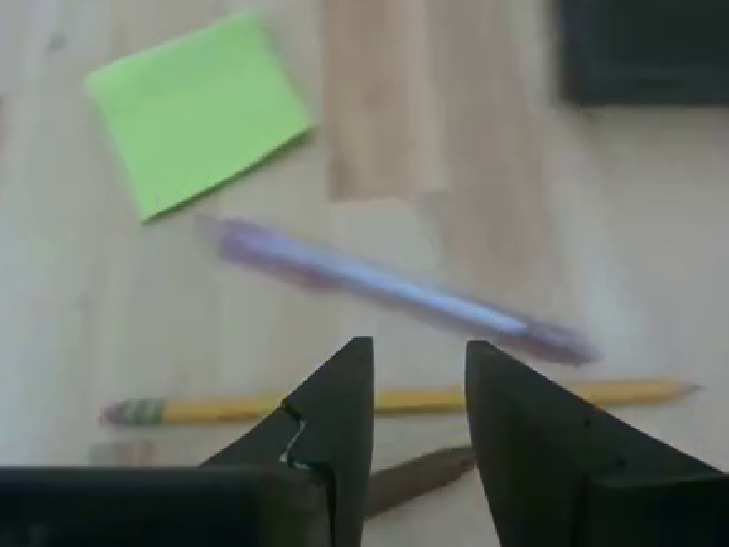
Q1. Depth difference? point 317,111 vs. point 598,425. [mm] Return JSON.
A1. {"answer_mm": 151}

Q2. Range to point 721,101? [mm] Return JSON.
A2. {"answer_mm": 203}

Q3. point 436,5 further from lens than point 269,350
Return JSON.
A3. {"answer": true}

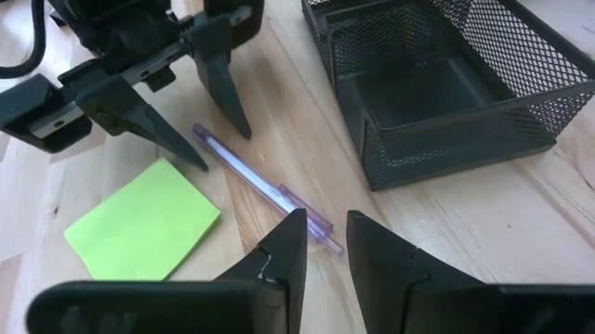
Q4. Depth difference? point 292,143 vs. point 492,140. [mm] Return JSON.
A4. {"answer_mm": 43}

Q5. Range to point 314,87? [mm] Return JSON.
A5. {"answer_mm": 232}

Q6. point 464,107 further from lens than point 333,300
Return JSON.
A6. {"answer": true}

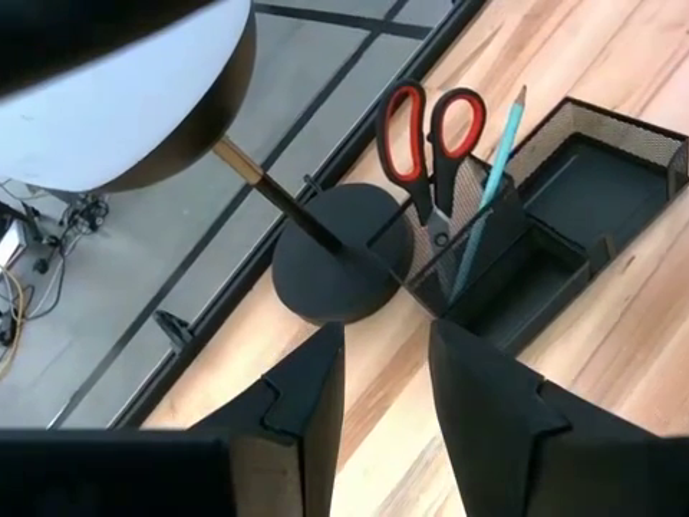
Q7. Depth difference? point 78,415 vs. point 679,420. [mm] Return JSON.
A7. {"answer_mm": 1746}

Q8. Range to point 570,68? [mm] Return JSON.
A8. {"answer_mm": 454}

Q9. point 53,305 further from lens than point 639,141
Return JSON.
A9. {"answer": true}

